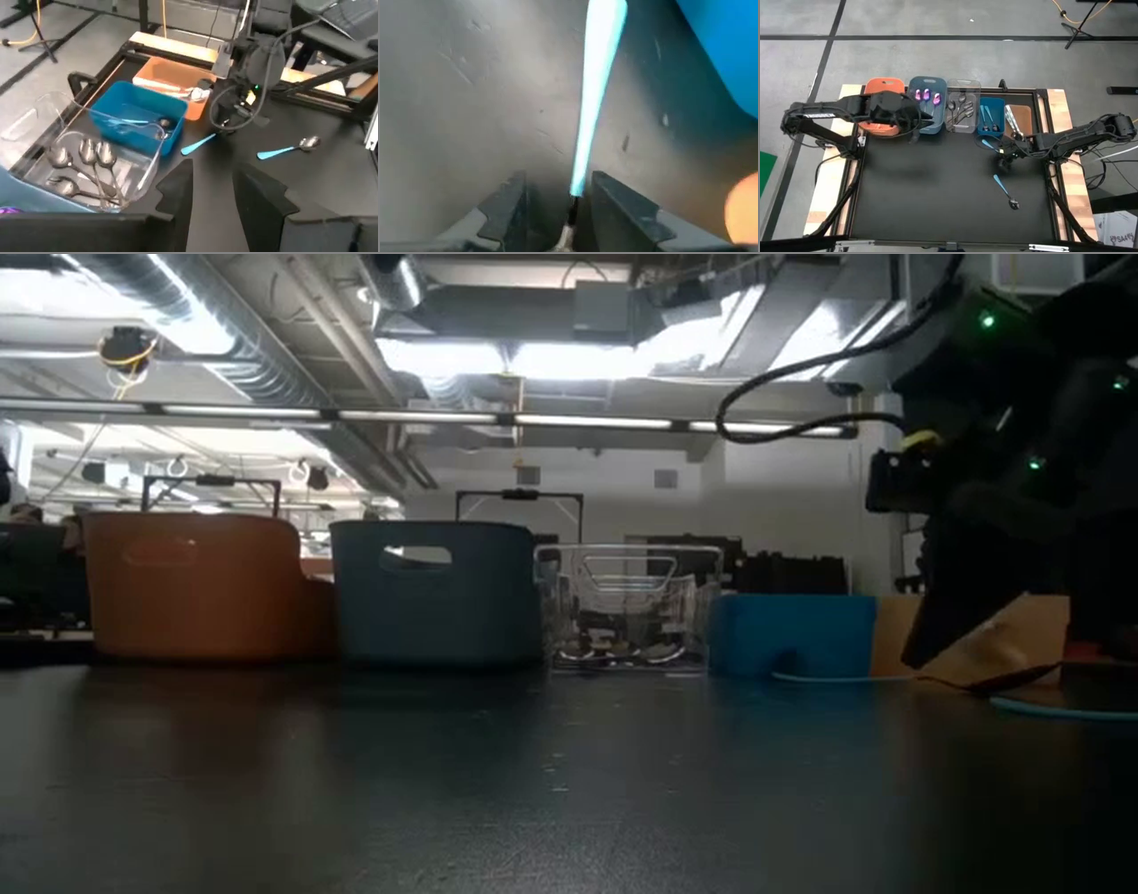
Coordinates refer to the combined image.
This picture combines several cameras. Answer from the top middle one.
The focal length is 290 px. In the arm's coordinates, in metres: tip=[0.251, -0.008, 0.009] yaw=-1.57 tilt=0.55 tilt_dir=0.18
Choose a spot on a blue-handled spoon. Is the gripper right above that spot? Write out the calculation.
Blue-handled spoon: pixel (596, 83)
Spot straight below the gripper: (564, 188)
Offset right in the picture ≈ 0.015 m
Offset up in the picture ≈ 0.047 m
Picture right, in the arm's axes = (cos(yaw), sin(yaw)) = (cos(-1.57), sin(-1.57)) = (0.001, -1.000)
Picture up, in the arm's axes = (-sin(yaw), cos(yaw)) = (1.000, 0.001)
Move = offset right × picture right + offset up × picture up = 0.015 × (0.001, -1.000) + 0.047 × (1.000, 0.001) = (0.047, -0.015) m
Target = tip + move = (0.251, -0.008) + (0.047, -0.015) = (0.298, -0.023) m
Distance to move = √(0.047² + (-0.015)²) = 0.049 m
Lined up (within 0.02 m)? 0.049 ≥ 0.02, so no
